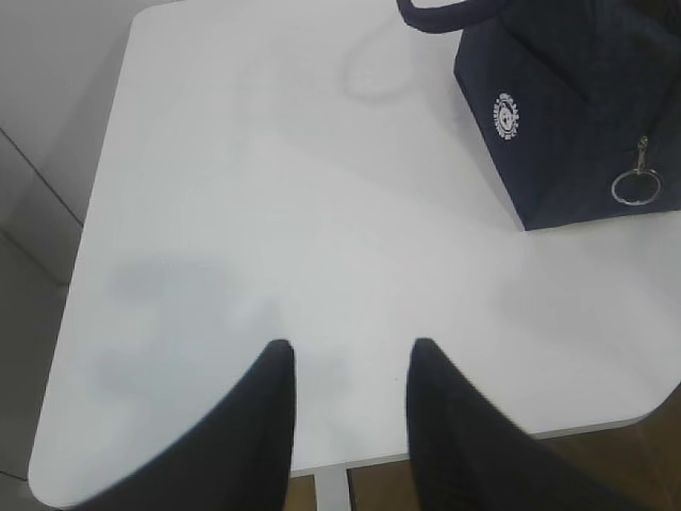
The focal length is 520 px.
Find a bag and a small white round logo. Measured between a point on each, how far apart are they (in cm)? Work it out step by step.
Bag: at (570, 84), depth ≈ 30.0 cm
Small white round logo: at (507, 116), depth ≈ 36.9 cm
Gap across the image ≈ 1.4 cm
Depth gap = 36.9 − 30.0 = 6.9 cm
Total distance = √(gap across the image² + depth gap²) = √(1.4² + 6.9²) = 7.0 cm
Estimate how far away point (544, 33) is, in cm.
30.5
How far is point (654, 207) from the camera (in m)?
0.359
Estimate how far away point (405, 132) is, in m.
0.462
